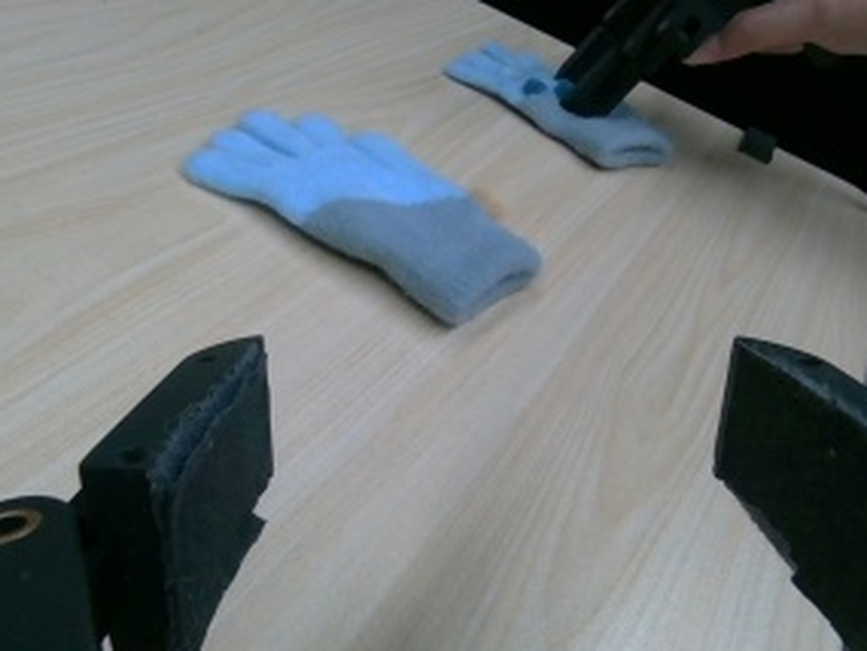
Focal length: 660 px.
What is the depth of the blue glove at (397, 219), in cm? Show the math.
Actual span ≈ 13.2 cm
Edges: (233, 128), (521, 288)
Span in pixels = √((521 - 233)² + (288 - 128)²) = 329 px
Depth = focal length × actual span / span in pixels = 660 × 13.2 / 329 = 26.5 cm
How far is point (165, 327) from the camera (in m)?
0.192
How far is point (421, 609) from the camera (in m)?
0.153
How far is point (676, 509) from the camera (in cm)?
19.3
